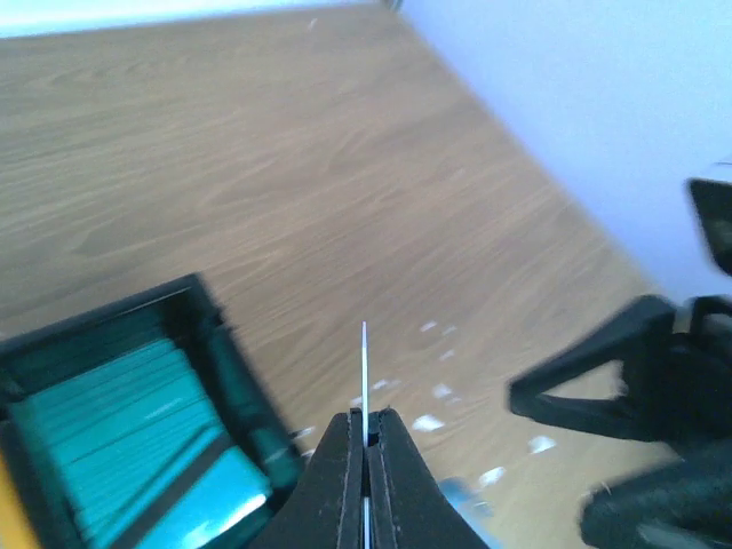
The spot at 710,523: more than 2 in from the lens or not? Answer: yes
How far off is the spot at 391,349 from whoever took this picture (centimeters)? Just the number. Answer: 39.6
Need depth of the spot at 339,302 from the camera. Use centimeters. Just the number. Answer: 39.8
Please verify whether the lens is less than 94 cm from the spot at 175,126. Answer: yes
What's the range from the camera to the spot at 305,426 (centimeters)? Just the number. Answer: 33.6
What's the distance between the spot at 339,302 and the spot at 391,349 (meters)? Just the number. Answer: 0.062
